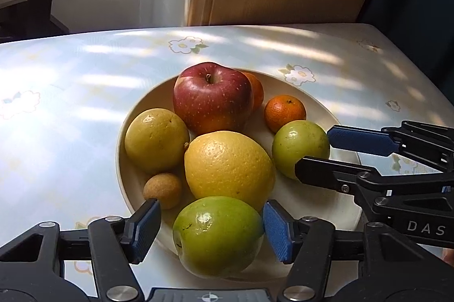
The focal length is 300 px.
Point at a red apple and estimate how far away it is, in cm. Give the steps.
Location: (212, 98)
Edges: (173, 101), (252, 93)
Size in the image = sqrt((252 - 173)^2 + (101 - 93)^2) = 79 px
True size: about 6.0 cm
Distance = focal length * true size / size in the image = 300 * 6.0 / 79 = 22.8 cm
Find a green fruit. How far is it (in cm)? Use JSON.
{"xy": [216, 236], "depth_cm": 12.9}
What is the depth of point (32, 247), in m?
0.078
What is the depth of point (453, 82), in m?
0.421
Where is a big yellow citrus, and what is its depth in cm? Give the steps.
Location: (228, 166)
Edges: (184, 158), (275, 177)
Size in the image = sqrt((275 - 184)^2 + (177 - 158)^2) = 93 px
True size: about 5.9 cm
Distance = focal length * true size / size in the image = 300 * 5.9 / 93 = 19.0 cm
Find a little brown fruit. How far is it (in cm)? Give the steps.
Location: (163, 190)
Edges: (144, 185), (181, 195)
Size in the image = sqrt((181 - 144)^2 + (195 - 185)^2) = 38 px
True size: about 2.6 cm
Distance = focal length * true size / size in the image = 300 * 2.6 / 38 = 20.5 cm
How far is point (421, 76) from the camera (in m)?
0.422
